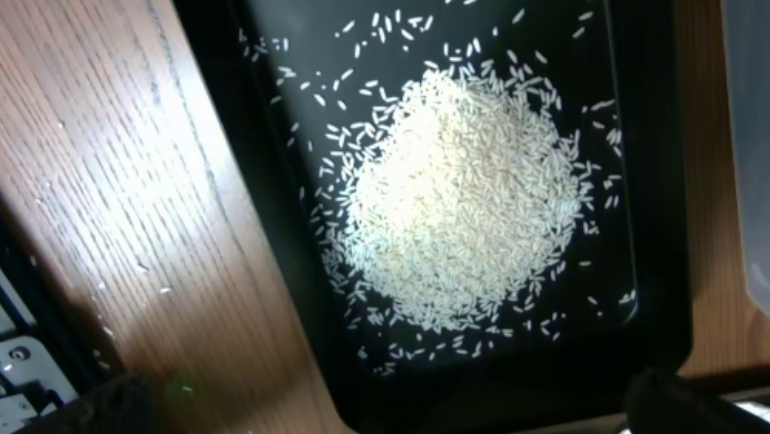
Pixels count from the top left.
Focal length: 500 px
Is the black tray @ (451, 396) sitting left or right of the fingertips? Tell me briefly. Pretty sure it's right.
What is the depth gap between the gripper fingertips and the black tray @ (451, 396), along the approach direction only (cm)? Tell me briefly. 15.6cm from the fingertips.
